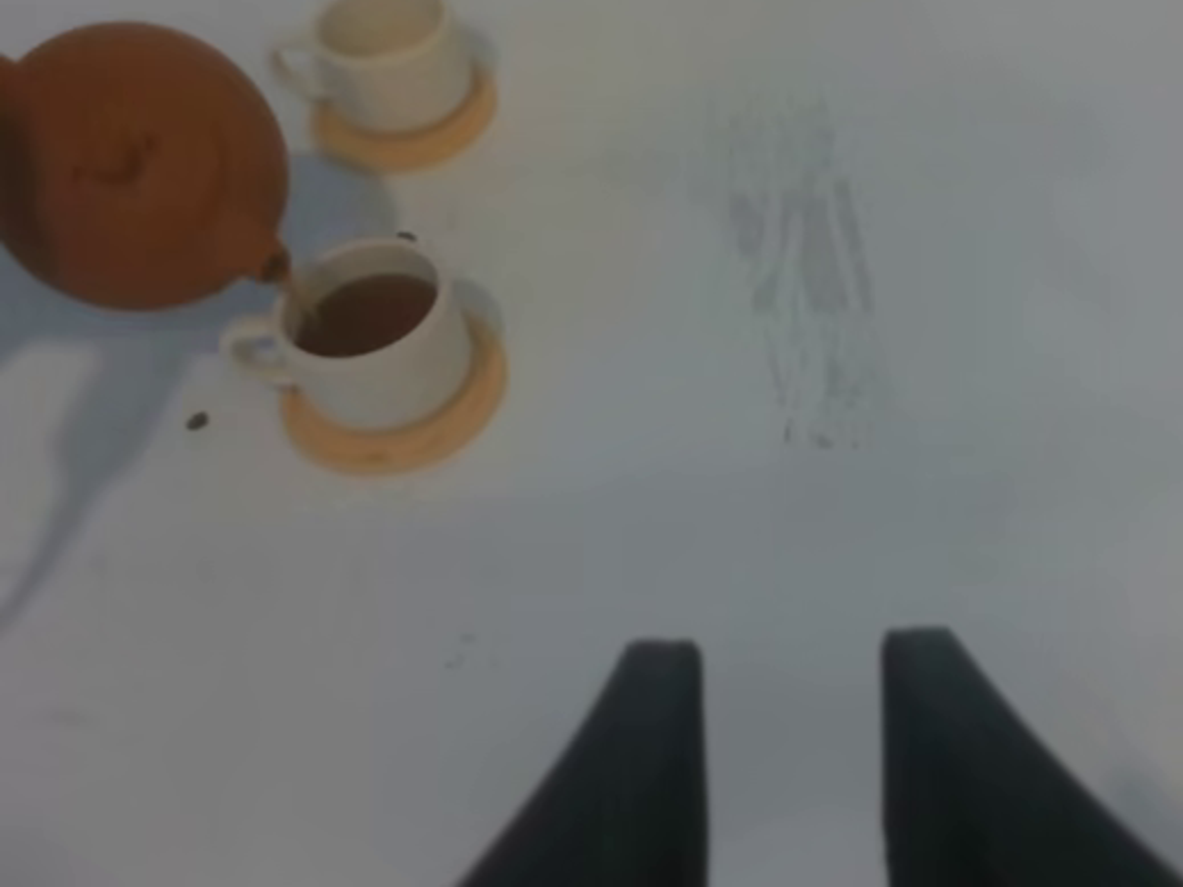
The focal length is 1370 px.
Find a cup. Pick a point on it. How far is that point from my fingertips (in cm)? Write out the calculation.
Where the fingertips would meet: pixel (778, 701), depth ≈ 12.0 cm
Cup: pixel (388, 53), depth ≈ 48.8 cm
Ahead = object depth - fingertip depth = 48.8 - 12.0 = 36.8 cm
Right of the fingertips ≈ -12.3 cm
Down from the fingertips ≈ -13.5 cm
Straight-line distance = √(ahead² + right² + down²) = √(36.8² + (-12.3)² + (-13.5)²) = 41.1 cm
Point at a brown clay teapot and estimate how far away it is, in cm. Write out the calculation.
Pixel: (144, 158)
Edge pixels: (143, 26), (143, 308)
Apparent size = 308 - 26 = 282 px
Physical size ≈ 7.3 cm
Distance from the camera = focal length · physical size / apparent size = 1370 · 7.3 / 282 = 35.5 cm
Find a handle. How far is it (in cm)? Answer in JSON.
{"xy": [251, 334], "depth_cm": 42.6}
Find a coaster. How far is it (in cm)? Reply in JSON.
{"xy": [422, 443], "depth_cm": 42.2}
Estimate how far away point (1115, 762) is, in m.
0.343
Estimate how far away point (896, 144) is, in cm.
50.1
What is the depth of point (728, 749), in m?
0.353
